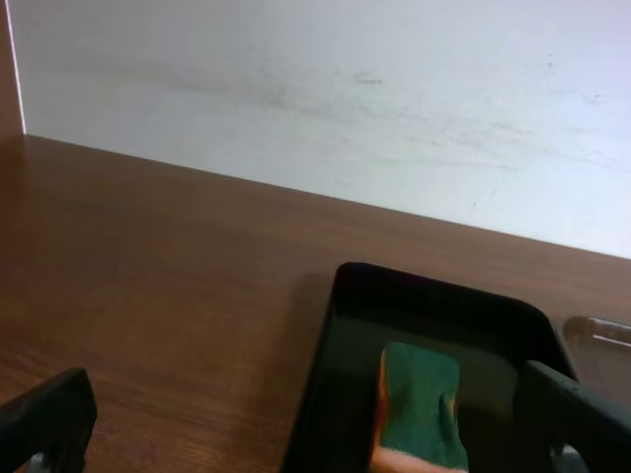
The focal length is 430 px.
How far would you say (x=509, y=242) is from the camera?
0.598 m

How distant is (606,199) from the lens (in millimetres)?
574

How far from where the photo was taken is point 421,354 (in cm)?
31.6

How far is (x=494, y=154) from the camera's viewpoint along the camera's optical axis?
0.569 metres

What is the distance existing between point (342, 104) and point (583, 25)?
290 mm

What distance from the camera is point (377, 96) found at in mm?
558

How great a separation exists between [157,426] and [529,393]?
0.247 meters

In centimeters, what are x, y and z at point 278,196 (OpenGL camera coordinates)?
(-5.4, 5.7, -60.9)

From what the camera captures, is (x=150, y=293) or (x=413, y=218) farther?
(x=413, y=218)

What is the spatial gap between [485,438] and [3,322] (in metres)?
0.369

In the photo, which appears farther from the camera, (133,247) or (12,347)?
(133,247)

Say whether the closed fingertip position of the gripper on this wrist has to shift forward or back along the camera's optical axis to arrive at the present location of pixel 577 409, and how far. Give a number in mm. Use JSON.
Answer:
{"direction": "back", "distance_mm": 20}

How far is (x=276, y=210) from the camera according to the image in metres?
0.565

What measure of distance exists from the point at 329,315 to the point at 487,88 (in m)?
0.362

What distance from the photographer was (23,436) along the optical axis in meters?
0.071

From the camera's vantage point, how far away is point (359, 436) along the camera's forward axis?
28.4cm

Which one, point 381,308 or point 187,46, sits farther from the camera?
point 187,46

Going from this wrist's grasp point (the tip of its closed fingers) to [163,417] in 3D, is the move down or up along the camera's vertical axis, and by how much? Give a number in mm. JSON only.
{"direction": "down", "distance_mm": 84}

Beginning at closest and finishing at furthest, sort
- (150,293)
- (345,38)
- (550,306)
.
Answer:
(150,293), (550,306), (345,38)

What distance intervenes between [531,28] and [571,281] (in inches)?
12.04

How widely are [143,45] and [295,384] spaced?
50.6cm

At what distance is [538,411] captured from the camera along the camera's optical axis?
0.282ft

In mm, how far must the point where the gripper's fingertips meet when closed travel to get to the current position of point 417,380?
224

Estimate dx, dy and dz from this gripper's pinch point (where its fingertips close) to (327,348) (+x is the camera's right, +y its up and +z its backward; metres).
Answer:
(0.013, -0.059, -0.258)

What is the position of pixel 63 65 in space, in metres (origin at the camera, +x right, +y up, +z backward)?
(-0.367, 0.250, -0.611)

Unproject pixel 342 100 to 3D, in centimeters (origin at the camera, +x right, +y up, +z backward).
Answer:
(3.5, 18.0, -56.7)

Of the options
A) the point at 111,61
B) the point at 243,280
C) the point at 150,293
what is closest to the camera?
the point at 150,293
